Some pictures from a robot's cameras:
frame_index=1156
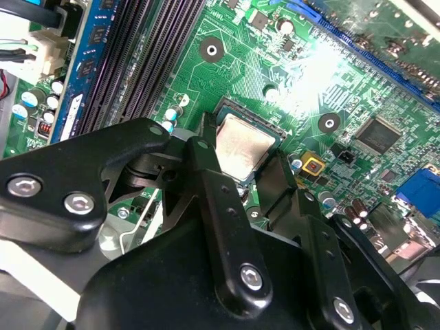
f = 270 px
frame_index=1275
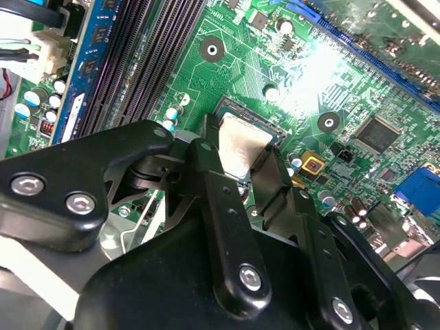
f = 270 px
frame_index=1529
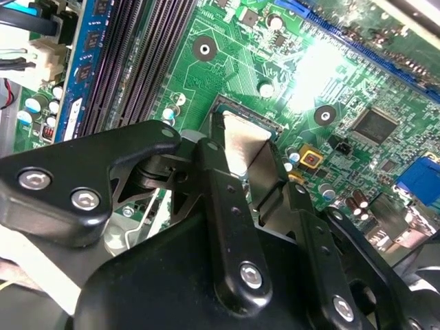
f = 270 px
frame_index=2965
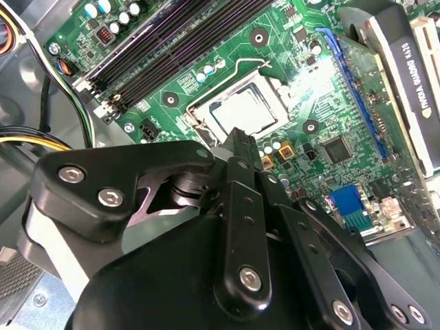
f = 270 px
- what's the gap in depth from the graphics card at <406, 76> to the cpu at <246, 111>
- 0.085 m behind.
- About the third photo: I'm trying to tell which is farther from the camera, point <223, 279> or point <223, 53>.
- Point <223, 53>, it's more distant.
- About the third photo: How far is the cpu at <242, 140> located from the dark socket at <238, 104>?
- It's about 0.020 m.
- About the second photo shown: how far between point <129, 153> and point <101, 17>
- My estimate is 0.061 m.
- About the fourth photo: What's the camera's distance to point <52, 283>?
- I'd estimate 0.134 m.
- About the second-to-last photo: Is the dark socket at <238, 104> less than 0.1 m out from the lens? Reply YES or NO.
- NO.
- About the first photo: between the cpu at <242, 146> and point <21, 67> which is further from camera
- The cpu at <242, 146> sits farther back.
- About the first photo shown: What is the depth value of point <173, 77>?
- Close to 0.140 m.
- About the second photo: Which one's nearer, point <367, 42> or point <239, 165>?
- Point <367, 42> sits closer.
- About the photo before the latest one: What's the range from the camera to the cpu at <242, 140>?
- Somewhere near 0.154 m.
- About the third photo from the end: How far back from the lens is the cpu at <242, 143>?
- 0.154 m from the camera.
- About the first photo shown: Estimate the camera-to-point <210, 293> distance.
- I'd estimate 0.062 m.
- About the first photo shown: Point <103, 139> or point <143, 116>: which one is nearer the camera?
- I'd say point <103, 139>.
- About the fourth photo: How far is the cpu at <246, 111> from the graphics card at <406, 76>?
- It's about 0.103 m.
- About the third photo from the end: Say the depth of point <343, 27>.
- Looks like 0.109 m.
